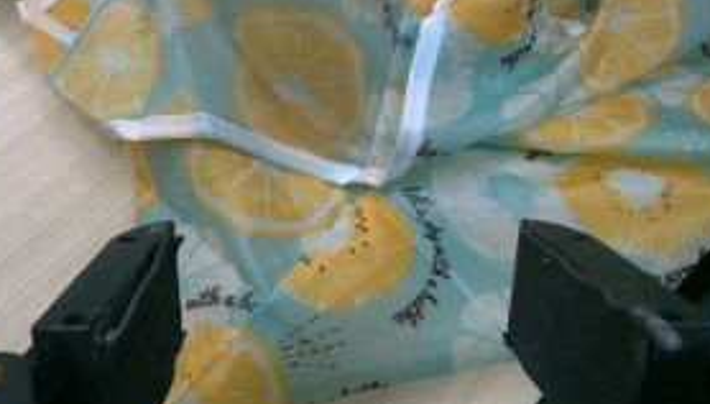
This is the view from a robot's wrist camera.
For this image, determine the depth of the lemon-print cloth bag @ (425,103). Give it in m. 0.171
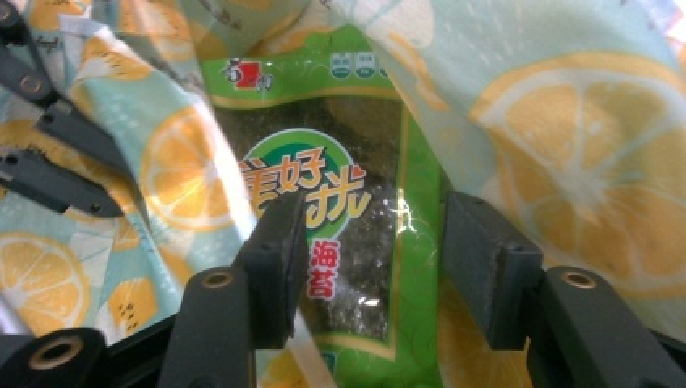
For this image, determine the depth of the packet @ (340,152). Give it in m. 0.134
